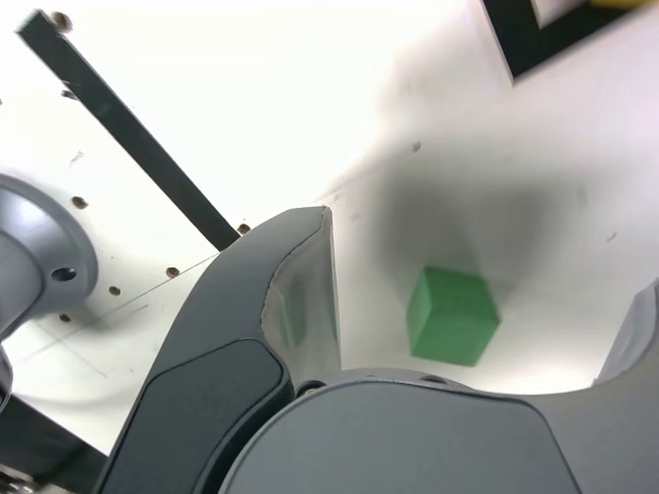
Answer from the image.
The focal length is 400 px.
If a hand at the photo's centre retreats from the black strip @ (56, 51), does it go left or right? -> right
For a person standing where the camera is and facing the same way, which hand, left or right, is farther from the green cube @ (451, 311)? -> left
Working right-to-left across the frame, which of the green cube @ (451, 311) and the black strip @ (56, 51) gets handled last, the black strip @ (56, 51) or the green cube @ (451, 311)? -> the black strip
